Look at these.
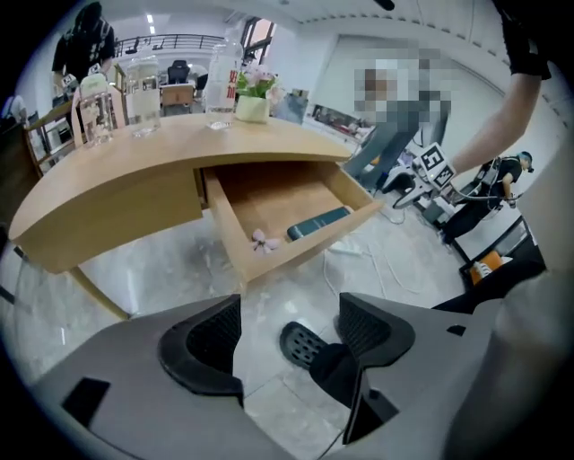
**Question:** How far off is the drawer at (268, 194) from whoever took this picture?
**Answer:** 28.7 cm

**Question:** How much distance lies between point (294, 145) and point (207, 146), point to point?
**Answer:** 16.4 cm

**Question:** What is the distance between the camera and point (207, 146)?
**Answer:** 15.9 cm

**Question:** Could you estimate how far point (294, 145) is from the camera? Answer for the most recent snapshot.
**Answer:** 25.1 cm

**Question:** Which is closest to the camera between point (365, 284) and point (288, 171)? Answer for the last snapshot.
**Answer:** Point (288, 171)

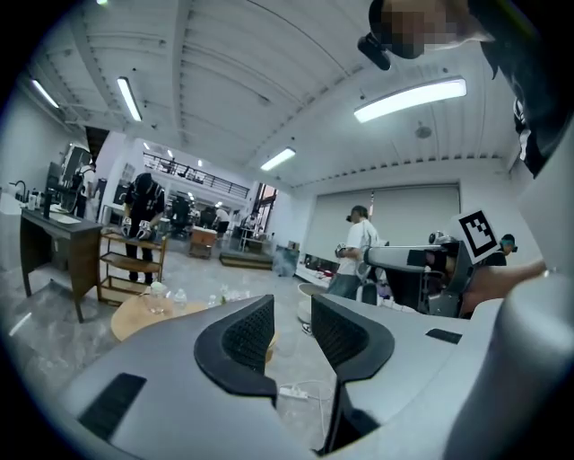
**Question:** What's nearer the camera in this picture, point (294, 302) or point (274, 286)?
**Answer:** Point (294, 302)

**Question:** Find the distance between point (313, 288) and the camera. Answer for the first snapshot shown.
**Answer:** 53.0 cm

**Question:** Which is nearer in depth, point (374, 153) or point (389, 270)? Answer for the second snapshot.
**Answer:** Point (389, 270)

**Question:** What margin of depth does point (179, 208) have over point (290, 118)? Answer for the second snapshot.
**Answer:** 139.8 cm

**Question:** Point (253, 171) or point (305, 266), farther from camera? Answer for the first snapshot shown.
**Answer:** Point (305, 266)

